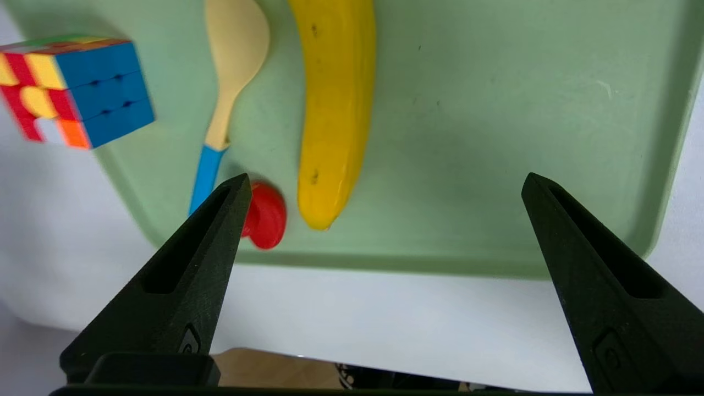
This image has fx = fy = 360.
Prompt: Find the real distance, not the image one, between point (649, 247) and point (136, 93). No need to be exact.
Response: 33 cm.

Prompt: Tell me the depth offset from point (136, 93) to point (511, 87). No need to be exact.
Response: -6 cm.

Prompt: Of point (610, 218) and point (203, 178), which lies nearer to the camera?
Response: Point (610, 218).

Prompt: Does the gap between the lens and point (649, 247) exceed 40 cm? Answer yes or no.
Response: No.

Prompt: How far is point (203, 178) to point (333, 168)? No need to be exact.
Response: 11 cm.

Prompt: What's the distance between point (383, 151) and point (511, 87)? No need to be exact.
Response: 8 cm.

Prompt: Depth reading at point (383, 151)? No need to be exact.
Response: 22 cm.

